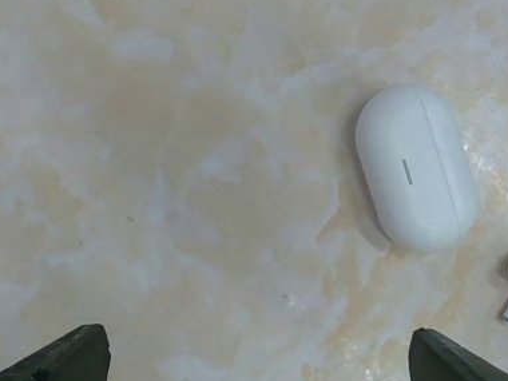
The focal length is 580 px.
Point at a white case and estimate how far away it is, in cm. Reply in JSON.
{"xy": [416, 167], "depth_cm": 22.1}
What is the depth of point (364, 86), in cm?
24.2
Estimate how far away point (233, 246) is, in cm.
24.5
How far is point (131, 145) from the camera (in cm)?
24.2
